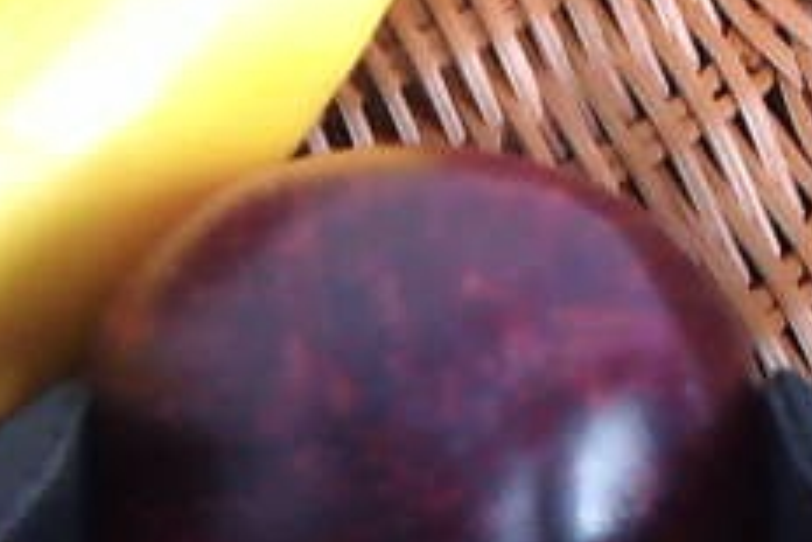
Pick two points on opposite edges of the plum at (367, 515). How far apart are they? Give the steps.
Real size ≈ 4.8 cm
Edge pixels: (85, 515), (764, 515)
Size in pixels = 764 - 85 = 679 px
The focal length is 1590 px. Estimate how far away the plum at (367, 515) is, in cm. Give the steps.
Depth = focal length · real size / size in pixels = 1590 · 4.8 / 679 = 11.2 cm
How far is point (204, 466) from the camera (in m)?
0.108
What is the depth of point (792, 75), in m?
0.188
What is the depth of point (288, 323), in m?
0.110
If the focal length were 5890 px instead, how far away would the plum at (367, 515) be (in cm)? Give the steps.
Depth = focal length · real size / size in pixels = 5890 · 4.8 / 679 = 41.6 cm
